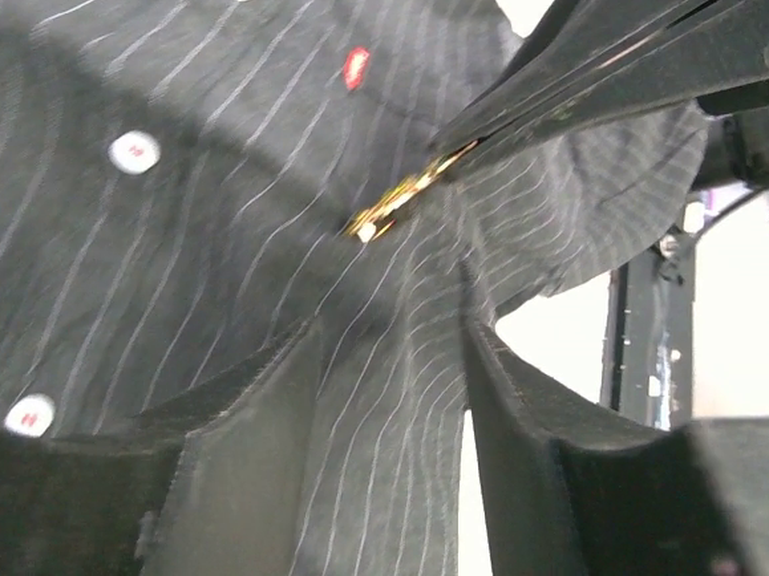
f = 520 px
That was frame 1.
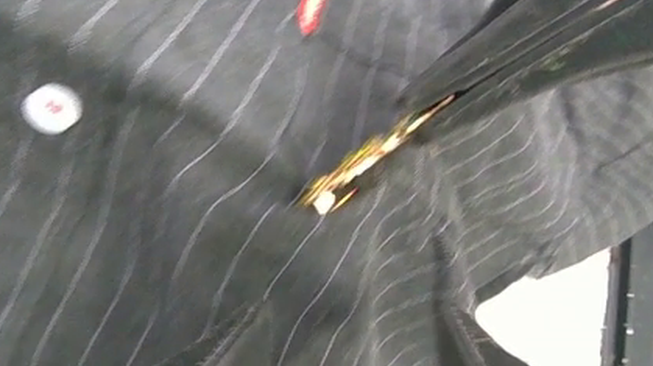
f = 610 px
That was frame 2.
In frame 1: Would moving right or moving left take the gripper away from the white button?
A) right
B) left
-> A
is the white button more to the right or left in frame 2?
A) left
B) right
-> A
